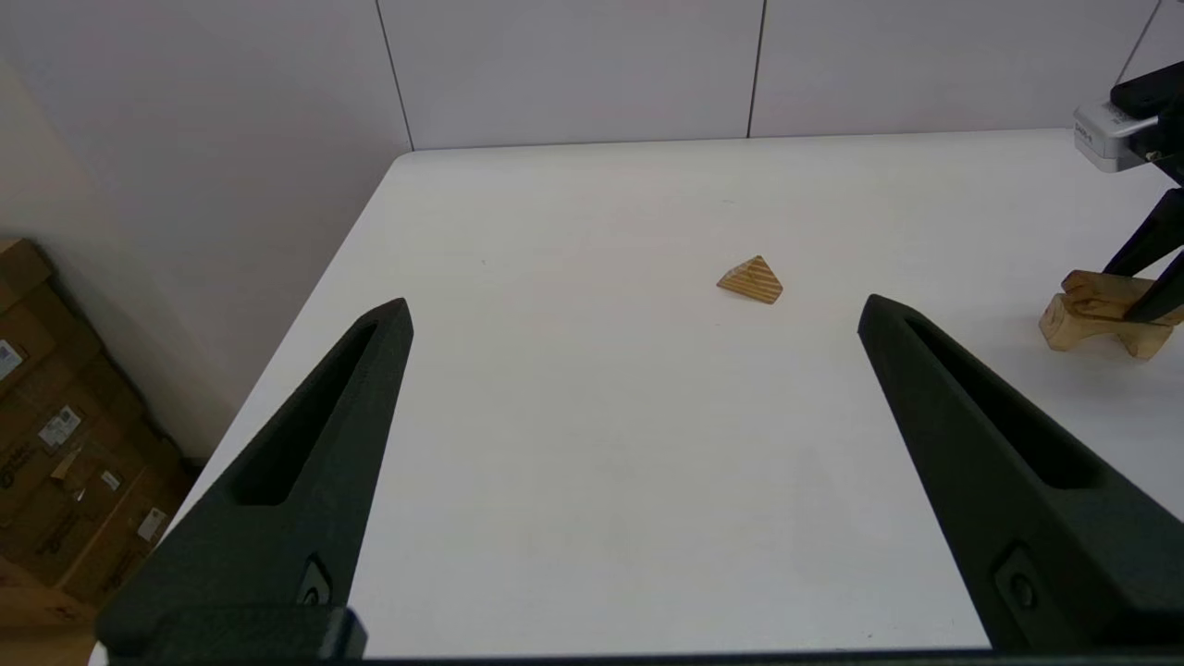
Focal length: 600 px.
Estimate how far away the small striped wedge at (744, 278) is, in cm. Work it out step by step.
True size ≈ 3.8 cm
Opposite edges: (735, 265), (761, 302)
Size in pixels = √((761 − 735)² + (302 − 265)²) = 45 px
Distance = focal length × true size / size in pixels = 600 × 3.8 / 45 = 50.7 cm
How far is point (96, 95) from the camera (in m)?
0.687
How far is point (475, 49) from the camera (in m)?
0.646
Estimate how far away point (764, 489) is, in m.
0.338
